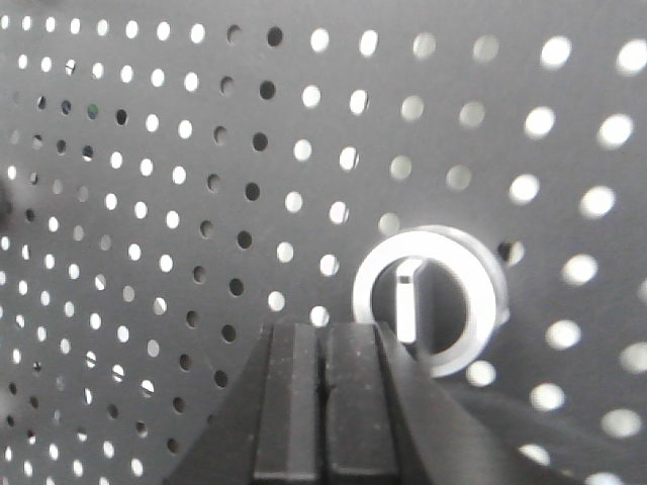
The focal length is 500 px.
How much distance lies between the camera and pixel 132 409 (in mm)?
204

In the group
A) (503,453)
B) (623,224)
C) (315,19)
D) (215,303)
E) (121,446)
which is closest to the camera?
(503,453)

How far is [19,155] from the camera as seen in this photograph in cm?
22.6

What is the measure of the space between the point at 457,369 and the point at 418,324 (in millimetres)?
22

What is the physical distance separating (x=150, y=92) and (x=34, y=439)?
169 mm

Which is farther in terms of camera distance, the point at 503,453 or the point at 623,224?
the point at 623,224

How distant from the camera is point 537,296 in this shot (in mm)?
138

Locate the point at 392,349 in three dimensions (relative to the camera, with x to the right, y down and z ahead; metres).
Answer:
(0.015, 0.025, 0.102)

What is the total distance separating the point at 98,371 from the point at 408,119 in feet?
0.53

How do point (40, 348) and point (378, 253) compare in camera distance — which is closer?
point (378, 253)

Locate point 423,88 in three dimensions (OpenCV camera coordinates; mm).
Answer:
(30, -41, 147)

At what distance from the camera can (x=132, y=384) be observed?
20.3 cm

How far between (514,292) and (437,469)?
9.0 centimetres

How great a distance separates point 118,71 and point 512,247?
15.9 cm

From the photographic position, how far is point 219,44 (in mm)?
176

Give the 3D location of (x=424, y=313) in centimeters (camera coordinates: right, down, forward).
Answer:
(2.9, 2.5, 14.2)

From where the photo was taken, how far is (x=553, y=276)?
136mm

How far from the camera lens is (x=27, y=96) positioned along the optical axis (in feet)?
0.73

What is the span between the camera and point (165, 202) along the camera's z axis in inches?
7.51

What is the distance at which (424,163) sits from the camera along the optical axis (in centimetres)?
14.8

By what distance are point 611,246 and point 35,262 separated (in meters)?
0.22

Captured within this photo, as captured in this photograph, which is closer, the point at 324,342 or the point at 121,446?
the point at 324,342

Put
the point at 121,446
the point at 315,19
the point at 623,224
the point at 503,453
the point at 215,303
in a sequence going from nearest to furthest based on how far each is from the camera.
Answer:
the point at 503,453 < the point at 623,224 < the point at 315,19 < the point at 215,303 < the point at 121,446
